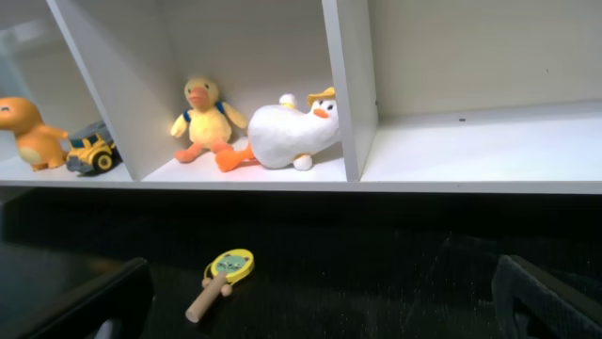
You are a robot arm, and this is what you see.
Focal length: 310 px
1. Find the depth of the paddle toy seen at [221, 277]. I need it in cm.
Its depth is about 33.3 centimetres.
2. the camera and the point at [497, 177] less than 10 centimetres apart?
No.
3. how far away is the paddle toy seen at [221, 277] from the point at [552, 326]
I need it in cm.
About 31.0 centimetres.
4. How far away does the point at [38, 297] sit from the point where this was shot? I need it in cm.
Around 39.1 centimetres.
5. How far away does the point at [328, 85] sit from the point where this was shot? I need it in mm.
456 millimetres, roughly.
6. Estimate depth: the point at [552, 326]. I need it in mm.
70 millimetres or so.
